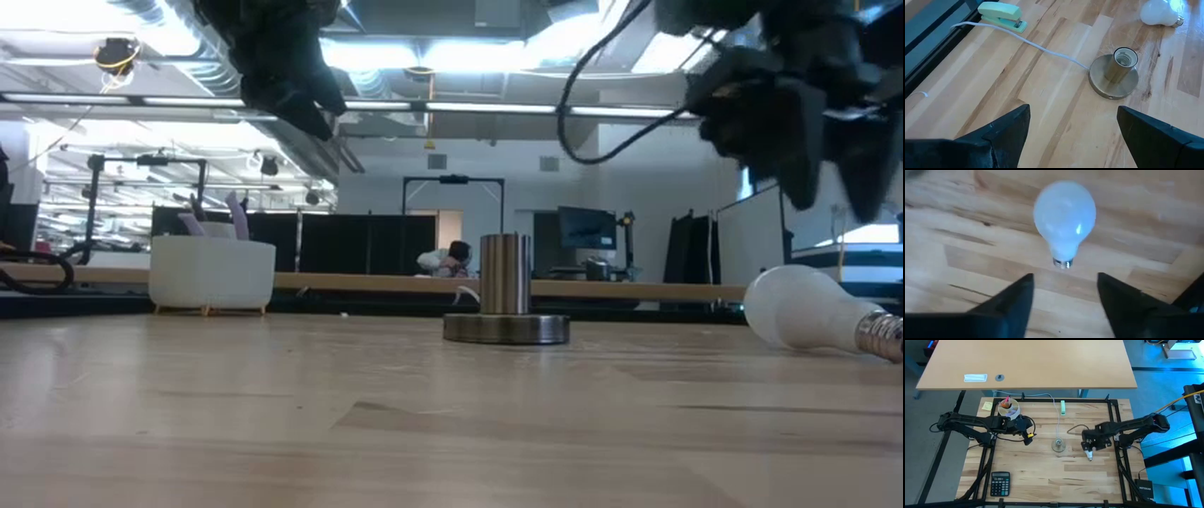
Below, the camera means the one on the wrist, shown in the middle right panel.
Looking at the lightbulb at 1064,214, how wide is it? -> 57 millimeters
